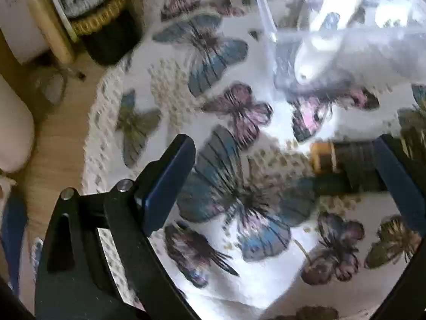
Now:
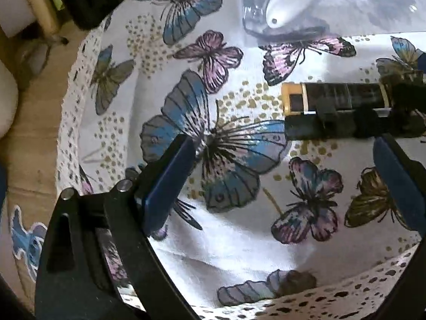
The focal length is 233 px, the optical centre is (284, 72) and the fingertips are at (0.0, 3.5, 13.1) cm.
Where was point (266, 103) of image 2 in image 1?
[296, 161]
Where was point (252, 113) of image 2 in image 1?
[283, 171]
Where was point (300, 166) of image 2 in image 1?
[327, 219]
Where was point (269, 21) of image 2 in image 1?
[298, 76]
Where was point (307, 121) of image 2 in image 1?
[335, 177]
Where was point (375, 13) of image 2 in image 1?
[396, 58]
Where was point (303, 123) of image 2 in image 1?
[331, 179]
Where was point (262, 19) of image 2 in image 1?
[290, 73]
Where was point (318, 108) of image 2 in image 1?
[345, 165]
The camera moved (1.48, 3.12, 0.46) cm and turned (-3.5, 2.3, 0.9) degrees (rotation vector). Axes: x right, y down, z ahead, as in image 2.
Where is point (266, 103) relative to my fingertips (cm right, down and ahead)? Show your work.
In image 1: (296, 161)
Lens distortion: too large to triangulate
Estimated depth ≈ 15.3 cm
Right of the camera = (x - centre x) × depth / focal length = (266 - 284) × 15.3 / 233 = -1.2 cm
Down from the camera = (y - centre y) × depth / focal length = (103 - 72) × 15.3 / 233 = 2.0 cm
From the fingertips = (right, down, depth) - fingertips = (-1.2, 2.0, 15.3) - (0.0, 3.5, 13.1) = (-1.2, -1.5, 2.2) cm
Between the fingers? no
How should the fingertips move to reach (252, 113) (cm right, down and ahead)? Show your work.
In image 1: (283, 171)
Lens distortion: too large to triangulate
Estimated depth ≈ 14.6 cm
Right of the camera = (x - centre x) × depth / focal length = (252 - 284) × 14.6 / 233 = -2.0 cm
Down from the camera = (y - centre y) × depth / focal length = (113 - 72) × 14.6 / 233 = 2.6 cm
From the fingertips = (right, down, depth) - fingertips = (-2.0, 2.6, 14.6) - (0.0, 3.5, 13.1) = (-2.0, -0.9, 1.5) cm
Between the fingers? no
